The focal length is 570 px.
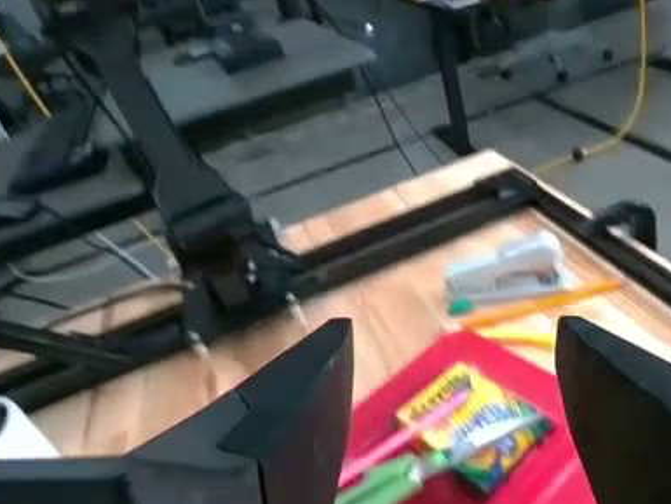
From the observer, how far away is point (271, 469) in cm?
6.2

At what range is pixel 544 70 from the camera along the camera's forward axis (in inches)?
137.50

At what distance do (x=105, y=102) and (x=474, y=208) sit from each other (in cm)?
42.2

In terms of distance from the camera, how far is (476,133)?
2.988m

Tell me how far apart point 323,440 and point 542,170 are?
102.73 inches

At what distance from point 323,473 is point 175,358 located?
57.9 centimetres

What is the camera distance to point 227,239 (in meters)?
0.590

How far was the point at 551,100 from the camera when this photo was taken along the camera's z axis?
3.119m

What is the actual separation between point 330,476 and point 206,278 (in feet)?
1.810

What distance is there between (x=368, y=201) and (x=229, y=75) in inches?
16.34

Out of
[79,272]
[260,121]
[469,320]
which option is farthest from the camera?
[79,272]

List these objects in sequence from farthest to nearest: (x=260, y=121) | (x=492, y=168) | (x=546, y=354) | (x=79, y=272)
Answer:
(x=79, y=272), (x=260, y=121), (x=492, y=168), (x=546, y=354)

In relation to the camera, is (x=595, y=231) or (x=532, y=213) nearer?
(x=595, y=231)

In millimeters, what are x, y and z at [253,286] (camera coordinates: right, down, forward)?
(-87, 38, 634)

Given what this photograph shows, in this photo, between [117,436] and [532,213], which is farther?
[532,213]

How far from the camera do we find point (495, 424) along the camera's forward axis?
1.305ft

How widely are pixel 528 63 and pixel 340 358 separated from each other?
13.031ft

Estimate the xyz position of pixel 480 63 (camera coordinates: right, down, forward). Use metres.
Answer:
(0.978, -1.270, 3.687)

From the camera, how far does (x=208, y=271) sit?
1.997 ft

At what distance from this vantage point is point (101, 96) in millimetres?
605

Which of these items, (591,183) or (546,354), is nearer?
(546,354)

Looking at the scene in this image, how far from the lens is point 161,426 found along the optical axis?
0.552m

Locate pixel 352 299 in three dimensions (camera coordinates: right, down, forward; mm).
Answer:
(21, 52, 627)
